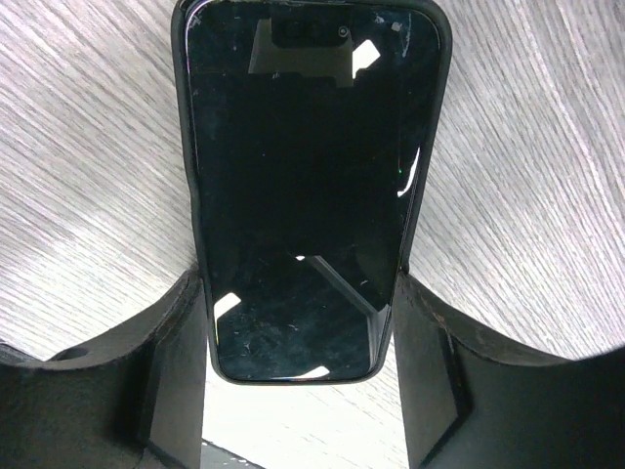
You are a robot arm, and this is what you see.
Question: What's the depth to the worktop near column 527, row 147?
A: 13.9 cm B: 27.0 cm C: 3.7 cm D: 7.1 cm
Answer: A

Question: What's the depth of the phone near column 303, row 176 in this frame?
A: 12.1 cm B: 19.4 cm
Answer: A

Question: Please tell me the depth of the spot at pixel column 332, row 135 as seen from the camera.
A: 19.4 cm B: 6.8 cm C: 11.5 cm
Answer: C

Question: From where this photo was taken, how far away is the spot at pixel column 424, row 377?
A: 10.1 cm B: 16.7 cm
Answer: A

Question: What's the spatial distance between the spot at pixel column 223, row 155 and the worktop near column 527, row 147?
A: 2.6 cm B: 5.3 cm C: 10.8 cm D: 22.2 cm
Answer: C

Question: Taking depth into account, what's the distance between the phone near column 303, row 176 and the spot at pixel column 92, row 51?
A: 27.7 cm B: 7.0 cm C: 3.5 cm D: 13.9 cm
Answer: B

